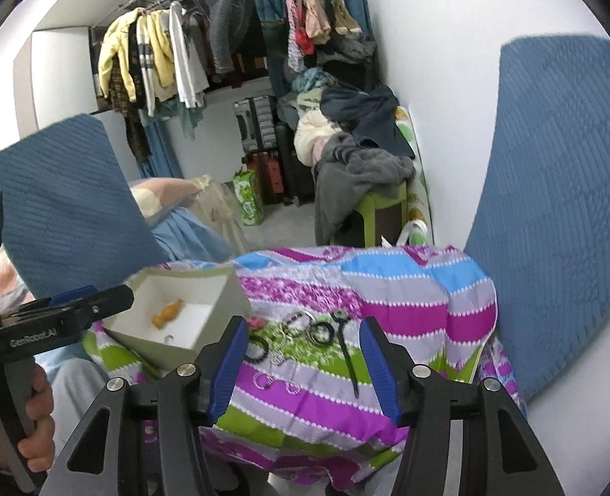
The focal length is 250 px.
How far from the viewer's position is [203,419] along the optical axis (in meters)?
0.06

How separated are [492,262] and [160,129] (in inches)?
109.09

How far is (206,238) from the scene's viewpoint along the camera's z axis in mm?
787

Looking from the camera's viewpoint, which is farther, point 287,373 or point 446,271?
point 446,271

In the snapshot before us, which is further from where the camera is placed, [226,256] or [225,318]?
[226,256]

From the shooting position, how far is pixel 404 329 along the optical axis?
398 millimetres

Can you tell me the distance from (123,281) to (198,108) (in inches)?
69.23

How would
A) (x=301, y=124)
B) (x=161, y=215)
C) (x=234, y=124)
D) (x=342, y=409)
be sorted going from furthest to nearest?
(x=234, y=124), (x=301, y=124), (x=161, y=215), (x=342, y=409)

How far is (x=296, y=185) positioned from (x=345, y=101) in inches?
31.36

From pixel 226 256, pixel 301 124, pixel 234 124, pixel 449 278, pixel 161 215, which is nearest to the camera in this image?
pixel 449 278

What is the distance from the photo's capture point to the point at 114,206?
17.71 inches

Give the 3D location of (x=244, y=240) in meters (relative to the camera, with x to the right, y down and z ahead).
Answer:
(-0.281, -0.037, 1.153)

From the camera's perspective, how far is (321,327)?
42.2 centimetres

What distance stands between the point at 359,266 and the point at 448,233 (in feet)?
1.40

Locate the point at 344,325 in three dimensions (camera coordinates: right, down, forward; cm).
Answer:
(6.9, 13.6, 42.8)

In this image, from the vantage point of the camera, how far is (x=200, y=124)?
6.972 ft

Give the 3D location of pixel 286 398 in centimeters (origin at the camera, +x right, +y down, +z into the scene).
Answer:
(-2.7, 21.9, 32.2)

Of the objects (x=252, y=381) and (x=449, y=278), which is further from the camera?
(x=449, y=278)

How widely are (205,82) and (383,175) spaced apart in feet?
4.34

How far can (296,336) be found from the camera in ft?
1.37

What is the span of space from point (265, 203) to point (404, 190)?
128.2 centimetres

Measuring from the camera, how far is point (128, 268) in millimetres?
480

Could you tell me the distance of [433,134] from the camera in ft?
2.41
